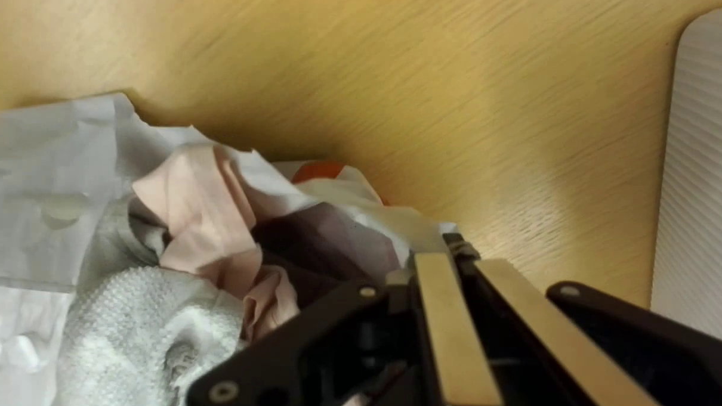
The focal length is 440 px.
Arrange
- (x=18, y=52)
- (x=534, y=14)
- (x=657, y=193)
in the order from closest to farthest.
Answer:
(x=534, y=14), (x=18, y=52), (x=657, y=193)

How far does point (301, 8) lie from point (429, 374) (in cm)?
21.1

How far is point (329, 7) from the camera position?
0.236 meters

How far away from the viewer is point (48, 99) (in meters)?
0.270

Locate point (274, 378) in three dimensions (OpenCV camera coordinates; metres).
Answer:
(-0.017, 0.034, 0.085)

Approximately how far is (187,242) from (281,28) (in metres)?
0.135

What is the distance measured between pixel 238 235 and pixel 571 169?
0.211 metres

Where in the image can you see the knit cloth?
(136,324)

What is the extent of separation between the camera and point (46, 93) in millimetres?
268

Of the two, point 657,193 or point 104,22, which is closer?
point 104,22

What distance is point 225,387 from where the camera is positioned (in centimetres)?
8.2

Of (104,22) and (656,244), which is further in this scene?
(656,244)

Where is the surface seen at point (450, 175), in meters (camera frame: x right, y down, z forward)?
(0.057, -0.018, 0.282)

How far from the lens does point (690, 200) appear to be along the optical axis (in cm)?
24.9

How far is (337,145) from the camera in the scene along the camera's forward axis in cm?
27.6

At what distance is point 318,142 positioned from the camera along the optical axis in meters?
0.276

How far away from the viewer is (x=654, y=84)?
248mm

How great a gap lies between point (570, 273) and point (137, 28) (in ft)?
1.055
